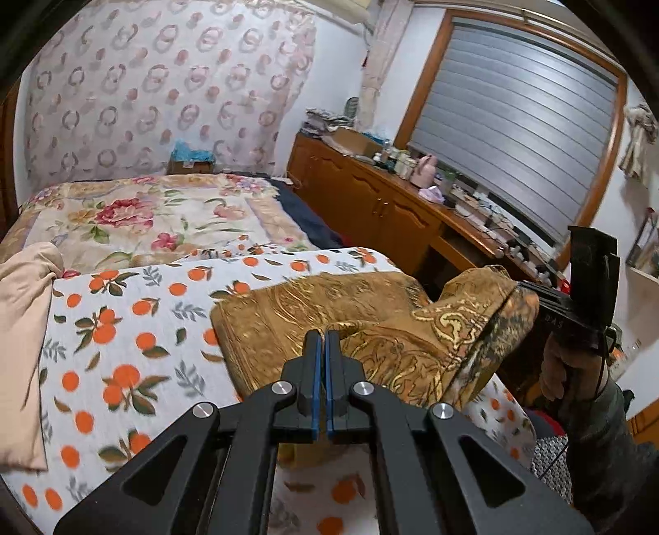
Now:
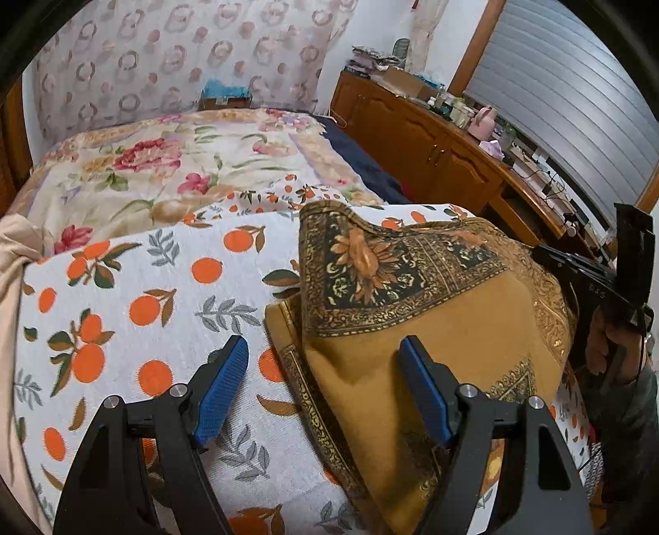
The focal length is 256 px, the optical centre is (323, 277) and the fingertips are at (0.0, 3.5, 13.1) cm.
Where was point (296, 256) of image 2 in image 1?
[230, 283]
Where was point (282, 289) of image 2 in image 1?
[221, 300]
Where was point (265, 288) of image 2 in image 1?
[210, 299]
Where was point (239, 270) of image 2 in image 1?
[196, 290]
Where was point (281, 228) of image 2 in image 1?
[221, 267]
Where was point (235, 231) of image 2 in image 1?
[194, 269]
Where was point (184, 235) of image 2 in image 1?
[164, 270]
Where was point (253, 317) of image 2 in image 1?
[202, 313]
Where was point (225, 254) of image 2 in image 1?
[188, 281]
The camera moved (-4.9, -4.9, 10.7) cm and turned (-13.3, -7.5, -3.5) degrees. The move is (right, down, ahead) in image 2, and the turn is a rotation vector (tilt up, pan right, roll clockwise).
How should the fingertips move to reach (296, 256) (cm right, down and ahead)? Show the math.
In image 1: (230, 283)
Lens distortion: small
Without the rotation = (230, 283) rotated by (13.3, 7.5, 3.5) degrees = (266, 219)
Disparity in y = 219 - 256 = -37 px
Pixels from centre = 219 - 277 = -58 px
Depth = (focal length * move down - pixels from centre * move ahead) / disparity = (256 * (-4.9) - (-58) * 10.7) / (-37) = (-1254.4 - (-620.6)) / (-37) = -633.8 / (-37) = 17.1 cm
Right of the camera = (x - centre x) * depth / focal length = (296 - 323) * 17.1 / 256 = -1.8 cm
Down from the camera = (y - centre y) * depth / focal length = (256 - 277) * 17.1 / 256 = -1.4 cm
From the fingertips = (right, down, depth) - fingertips = (-1.8, -1.4, 17.1) - (0.0, 3.5, 13.1) = (-1.8, -4.9, 4.0) cm
Between the fingers? no
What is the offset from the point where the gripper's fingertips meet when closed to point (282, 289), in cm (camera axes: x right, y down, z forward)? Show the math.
In image 1: (221, 300)
Lens distortion: small
Without the rotation = (221, 300) rotated by (13.3, 7.5, 3.5) degrees = (258, 235)
Disparity in y = 235 - 289 = -54 px
Pixels from centre = 235 - 277 = -42 px
Depth = (focal length * move down - pixels from centre * move ahead) / disparity = (256 * (-4.9) - (-42) * 10.7) / (-54) = (-1254.4 - (-449.4)) / (-54) = -805 / (-54) = 14.9 cm
Right of the camera = (x - centre x) * depth / focal length = (282 - 323) * 14.9 / 256 = -2.4 cm
Down from the camera = (y - centre y) * depth / focal length = (289 - 277) * 14.9 / 256 = 0.7 cm
From the fingertips = (right, down, depth) - fingertips = (-2.4, 0.7, 14.9) - (0.0, 3.5, 13.1) = (-2.4, -2.8, 1.8) cm
Between the fingers? no
